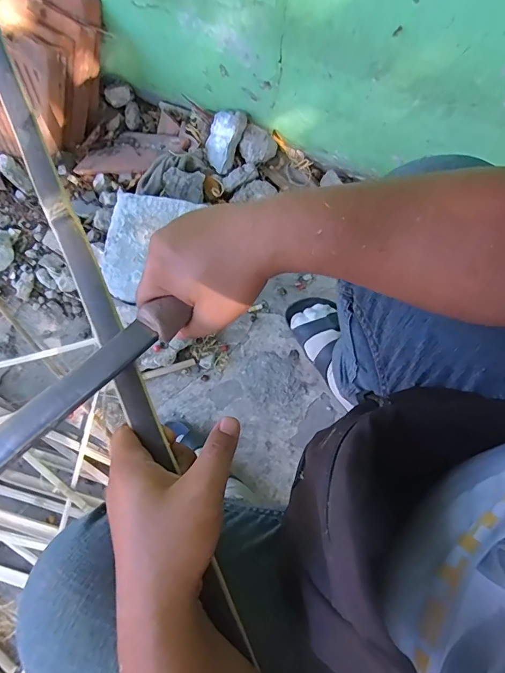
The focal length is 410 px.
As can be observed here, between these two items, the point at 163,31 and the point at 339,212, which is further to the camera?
the point at 163,31

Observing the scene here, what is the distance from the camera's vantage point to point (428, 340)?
0.349 m

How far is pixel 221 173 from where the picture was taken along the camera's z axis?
2.621 ft

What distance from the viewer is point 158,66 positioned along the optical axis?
0.755 m

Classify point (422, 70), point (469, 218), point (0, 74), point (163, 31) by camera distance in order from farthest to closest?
1. point (163, 31)
2. point (422, 70)
3. point (0, 74)
4. point (469, 218)

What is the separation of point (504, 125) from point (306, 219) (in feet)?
1.585

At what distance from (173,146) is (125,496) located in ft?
2.426

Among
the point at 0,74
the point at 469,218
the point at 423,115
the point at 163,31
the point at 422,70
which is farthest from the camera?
the point at 163,31

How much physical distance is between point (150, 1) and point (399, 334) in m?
0.655

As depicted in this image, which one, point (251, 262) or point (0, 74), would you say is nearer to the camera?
point (251, 262)

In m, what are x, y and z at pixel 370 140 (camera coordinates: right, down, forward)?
(0.200, -0.335, 0.694)

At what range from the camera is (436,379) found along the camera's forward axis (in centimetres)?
35.7

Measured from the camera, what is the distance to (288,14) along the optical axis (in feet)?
1.804

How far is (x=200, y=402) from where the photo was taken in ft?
2.493

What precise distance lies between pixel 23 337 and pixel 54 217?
571mm

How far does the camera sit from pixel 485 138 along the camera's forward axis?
0.593 m

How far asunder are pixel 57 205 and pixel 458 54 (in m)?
0.512

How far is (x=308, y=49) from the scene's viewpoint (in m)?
0.583

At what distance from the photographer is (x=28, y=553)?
699 mm

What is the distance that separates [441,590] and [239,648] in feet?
0.449

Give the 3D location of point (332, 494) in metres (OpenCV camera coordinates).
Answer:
(0.047, 0.093, 0.239)

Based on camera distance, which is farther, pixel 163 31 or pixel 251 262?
pixel 163 31

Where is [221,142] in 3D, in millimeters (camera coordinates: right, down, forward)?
(-60, -373, 783)
